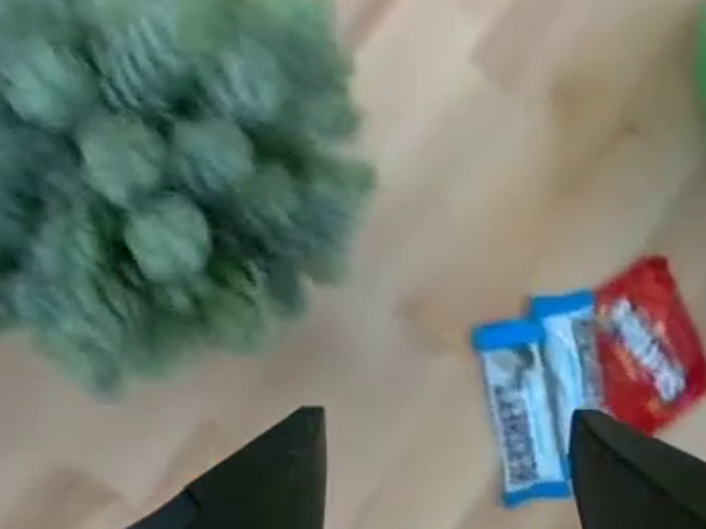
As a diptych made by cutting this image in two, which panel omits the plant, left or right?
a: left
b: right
b
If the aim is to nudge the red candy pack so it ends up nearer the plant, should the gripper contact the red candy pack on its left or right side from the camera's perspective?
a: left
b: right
b
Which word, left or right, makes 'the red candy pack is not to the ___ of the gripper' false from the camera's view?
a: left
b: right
b
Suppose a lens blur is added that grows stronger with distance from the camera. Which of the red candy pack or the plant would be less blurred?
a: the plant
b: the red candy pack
a
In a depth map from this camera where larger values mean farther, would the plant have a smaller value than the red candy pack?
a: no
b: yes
b
